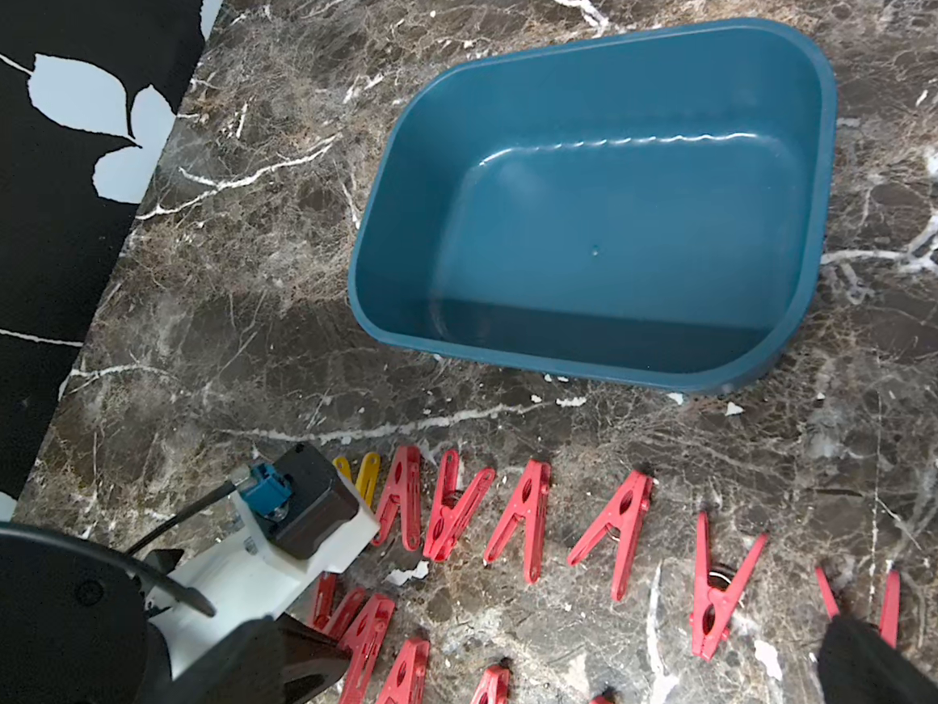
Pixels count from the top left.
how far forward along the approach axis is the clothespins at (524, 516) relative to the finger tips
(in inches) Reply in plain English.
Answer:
Measured along the approach axis, the fingertips are short of the clothespins at (524, 516) by 6.0 inches.
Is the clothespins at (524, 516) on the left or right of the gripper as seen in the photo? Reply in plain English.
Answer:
The clothespins at (524, 516) lie to the gripper's left.
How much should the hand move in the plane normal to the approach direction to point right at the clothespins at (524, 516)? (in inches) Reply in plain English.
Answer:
The alignment correction needed for the clothespins at (524, 516) in the tool frame is 0.5 inches to the left and 4.8 inches down.
